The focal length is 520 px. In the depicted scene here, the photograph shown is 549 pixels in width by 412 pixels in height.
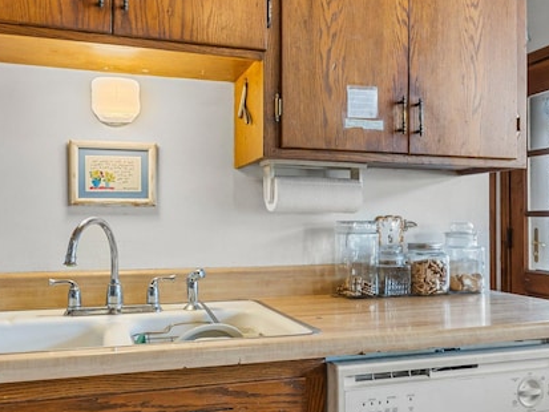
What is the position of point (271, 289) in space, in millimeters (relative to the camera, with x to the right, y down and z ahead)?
(-9, 274, 1690)

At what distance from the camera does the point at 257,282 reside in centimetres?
168

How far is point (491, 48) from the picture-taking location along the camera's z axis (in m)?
1.64

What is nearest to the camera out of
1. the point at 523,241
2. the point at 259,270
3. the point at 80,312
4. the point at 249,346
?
the point at 249,346

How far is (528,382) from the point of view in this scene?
1233 millimetres

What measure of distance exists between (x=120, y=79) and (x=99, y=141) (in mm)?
199

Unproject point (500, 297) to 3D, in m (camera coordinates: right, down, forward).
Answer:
(0.75, 0.30, 1.71)

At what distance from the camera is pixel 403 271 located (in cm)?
172

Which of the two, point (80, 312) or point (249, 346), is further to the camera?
point (80, 312)

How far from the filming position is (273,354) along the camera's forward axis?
106 centimetres

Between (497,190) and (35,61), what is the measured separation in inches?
104

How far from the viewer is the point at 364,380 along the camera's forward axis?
112 centimetres

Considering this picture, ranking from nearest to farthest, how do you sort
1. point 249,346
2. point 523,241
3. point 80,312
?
point 249,346
point 80,312
point 523,241

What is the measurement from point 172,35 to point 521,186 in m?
2.37

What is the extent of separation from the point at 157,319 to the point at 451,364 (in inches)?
30.4

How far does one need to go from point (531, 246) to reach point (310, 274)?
1808 millimetres

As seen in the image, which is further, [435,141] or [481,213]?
[481,213]

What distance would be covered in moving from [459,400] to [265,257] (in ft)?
2.52

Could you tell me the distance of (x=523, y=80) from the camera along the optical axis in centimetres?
170

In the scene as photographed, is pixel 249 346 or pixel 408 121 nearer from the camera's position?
pixel 249 346

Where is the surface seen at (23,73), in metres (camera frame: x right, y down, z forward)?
(-0.73, -0.38, 1.52)

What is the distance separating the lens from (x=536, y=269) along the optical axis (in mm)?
2902

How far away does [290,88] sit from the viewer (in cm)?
144
